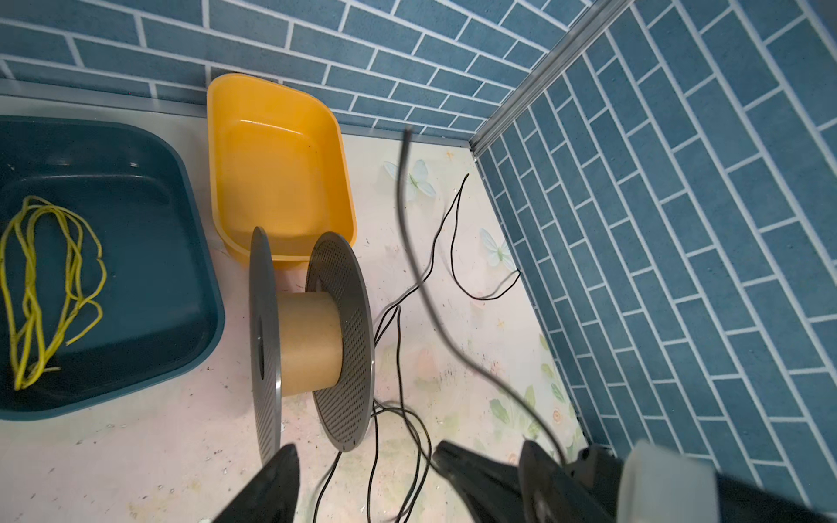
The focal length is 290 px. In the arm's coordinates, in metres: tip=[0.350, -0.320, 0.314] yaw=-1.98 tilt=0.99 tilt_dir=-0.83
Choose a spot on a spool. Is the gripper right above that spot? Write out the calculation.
Spool: pixel (312, 334)
Going straight down, the gripper lands at: (262, 432)
Gap right in the picture ≈ 0.006 m
Gap up in the picture ≈ 0.072 m
Picture right, in the arm's axes = (cos(yaw), sin(yaw)) = (cos(-1.98), sin(-1.98)) = (-0.398, -0.917)
Picture up, in the arm's axes = (-sin(yaw), cos(yaw)) = (0.917, -0.398)
Move = gap right × picture right + gap up × picture up = 0.006 × (-0.398, -0.917) + 0.072 × (0.917, -0.398) = (0.064, -0.034) m
Goal = tip + move = (0.350, -0.320) + (0.064, -0.034) = (0.414, -0.354) m
Length of the move = √(0.064² + (-0.034)²) = 0.072 m
Lined up (within 0.02 m)? 0.072 ≥ 0.02, so no
